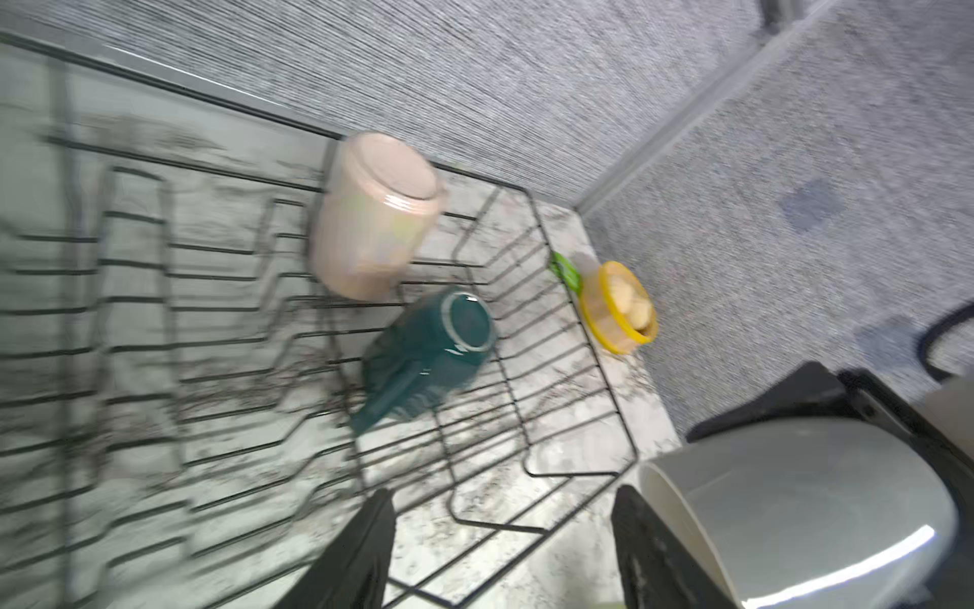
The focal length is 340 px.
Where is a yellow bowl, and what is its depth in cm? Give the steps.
Pixel: (614, 331)
Edges: (597, 270), (637, 346)
Apparent span = √((637 − 597)² + (346 − 270)²) = 86 px
Actual span ≈ 14.1 cm
Distance from the camera = focal length × actual span ÷ apparent span = 340 × 14.1 ÷ 86 = 55.7 cm
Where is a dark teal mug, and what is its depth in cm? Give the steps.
Pixel: (427, 353)
Edges: (388, 326), (443, 400)
Apparent span = √((443 − 388)² + (400 − 326)²) = 92 px
Actual span ≈ 6.9 cm
Distance from the camera = focal length × actual span ÷ apparent span = 340 × 6.9 ÷ 92 = 25.5 cm
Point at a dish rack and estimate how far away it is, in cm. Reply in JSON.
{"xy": [187, 470], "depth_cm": 22.3}
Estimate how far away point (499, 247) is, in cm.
55.2
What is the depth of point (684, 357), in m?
0.69
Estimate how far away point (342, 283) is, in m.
0.30
